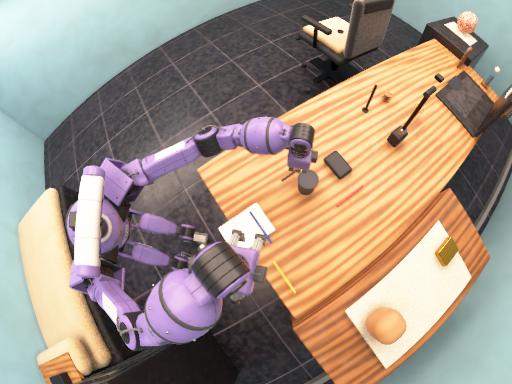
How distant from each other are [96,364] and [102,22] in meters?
3.773

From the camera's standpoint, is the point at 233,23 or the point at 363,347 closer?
the point at 363,347

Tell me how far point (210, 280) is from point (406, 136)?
1.228 m

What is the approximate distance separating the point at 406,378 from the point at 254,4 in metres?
4.911

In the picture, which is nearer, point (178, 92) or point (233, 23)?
point (178, 92)

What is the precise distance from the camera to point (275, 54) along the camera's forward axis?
241.3cm

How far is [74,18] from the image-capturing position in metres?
1.607

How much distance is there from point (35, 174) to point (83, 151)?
0.968 meters

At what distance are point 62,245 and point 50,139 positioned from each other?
8.027 ft

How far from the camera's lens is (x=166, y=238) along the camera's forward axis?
1857mm

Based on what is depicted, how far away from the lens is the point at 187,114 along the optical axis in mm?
2253

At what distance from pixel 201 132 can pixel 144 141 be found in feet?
5.949

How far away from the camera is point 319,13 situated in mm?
2686

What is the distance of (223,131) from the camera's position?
0.755m

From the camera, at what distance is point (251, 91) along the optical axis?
2.249 metres

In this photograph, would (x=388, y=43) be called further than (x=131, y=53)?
No

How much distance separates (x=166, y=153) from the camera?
76.0 centimetres

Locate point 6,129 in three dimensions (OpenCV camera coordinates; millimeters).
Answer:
(-3548, -889, 1714)

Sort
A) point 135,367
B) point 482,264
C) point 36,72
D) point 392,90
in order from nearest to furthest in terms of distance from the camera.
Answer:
point 135,367
point 482,264
point 392,90
point 36,72

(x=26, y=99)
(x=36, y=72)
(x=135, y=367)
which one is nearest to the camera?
(x=135, y=367)

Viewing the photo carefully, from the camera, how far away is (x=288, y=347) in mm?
1470

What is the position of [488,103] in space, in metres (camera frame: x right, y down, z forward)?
(1.971, -0.750, 1.086)

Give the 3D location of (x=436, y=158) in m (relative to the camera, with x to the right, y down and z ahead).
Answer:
(1.068, -0.198, 1.038)
